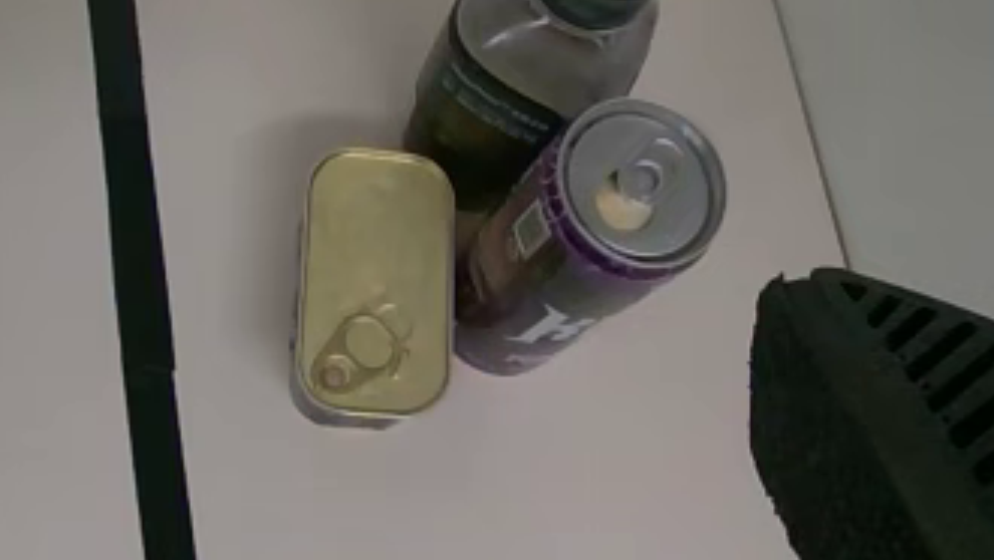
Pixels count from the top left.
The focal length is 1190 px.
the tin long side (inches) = 4
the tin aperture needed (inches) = 2
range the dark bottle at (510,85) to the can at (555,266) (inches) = 3
